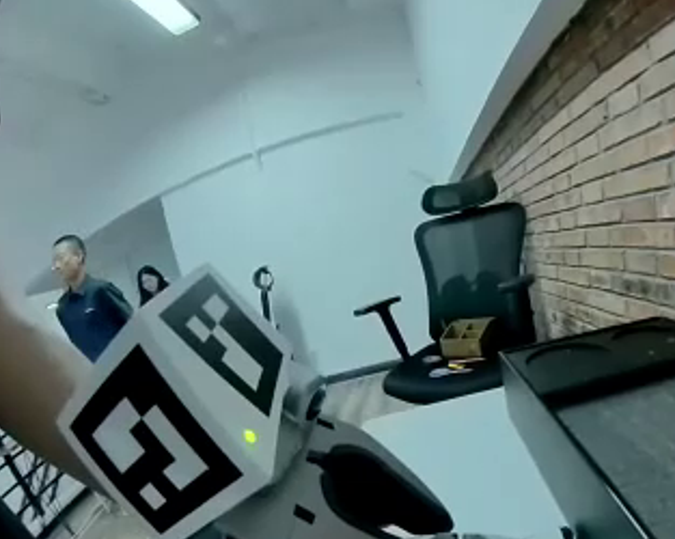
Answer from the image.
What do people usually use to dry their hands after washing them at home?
A towel

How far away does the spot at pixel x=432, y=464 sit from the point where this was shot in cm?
Roughly 26 cm.

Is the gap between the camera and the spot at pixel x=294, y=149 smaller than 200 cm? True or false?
false

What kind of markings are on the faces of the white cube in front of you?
Black-and-white square marker patterns

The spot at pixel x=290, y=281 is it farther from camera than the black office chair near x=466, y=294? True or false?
true

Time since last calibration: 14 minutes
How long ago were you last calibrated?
You were last calibrated 14 minutes ago.

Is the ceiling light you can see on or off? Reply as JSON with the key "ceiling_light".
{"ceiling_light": "on"}

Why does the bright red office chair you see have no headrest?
The office chair is black, not red, and it does have a headrest.

